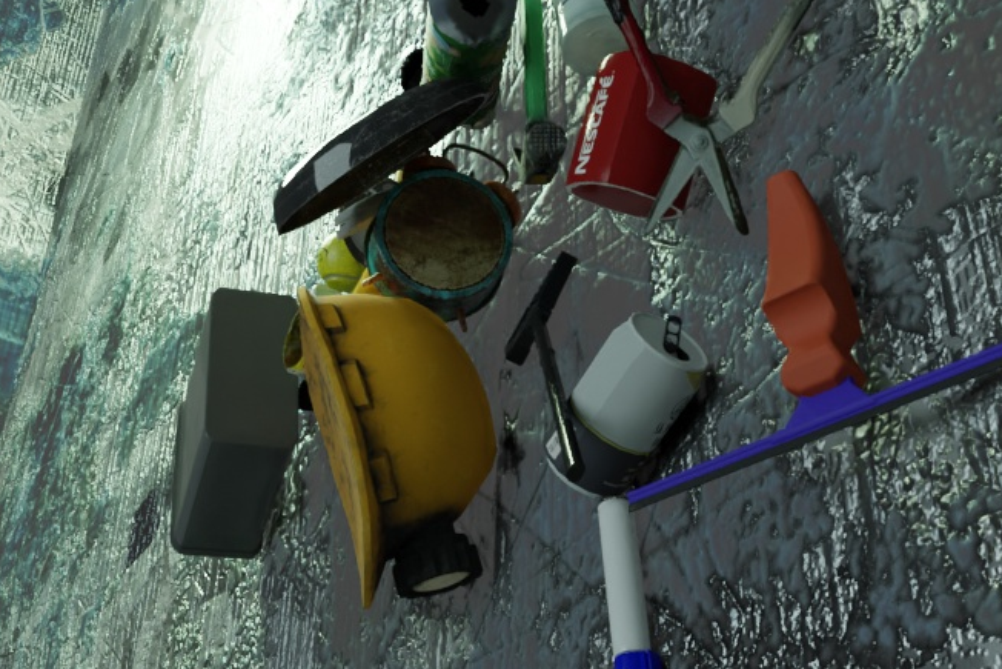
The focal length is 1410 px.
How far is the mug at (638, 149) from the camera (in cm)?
100.5
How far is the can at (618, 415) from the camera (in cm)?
91.3
